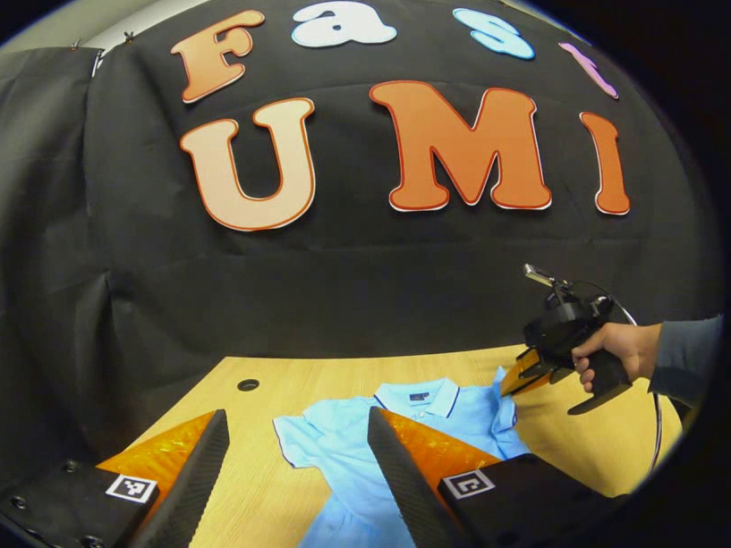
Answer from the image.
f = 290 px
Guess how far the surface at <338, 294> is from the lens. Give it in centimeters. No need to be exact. I'd estimate 66 centimetres.
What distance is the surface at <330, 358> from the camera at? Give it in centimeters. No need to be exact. The depth is 70 centimetres.
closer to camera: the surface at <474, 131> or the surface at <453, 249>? Pretty sure it's the surface at <474, 131>.
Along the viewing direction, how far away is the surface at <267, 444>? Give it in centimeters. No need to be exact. About 38 centimetres.
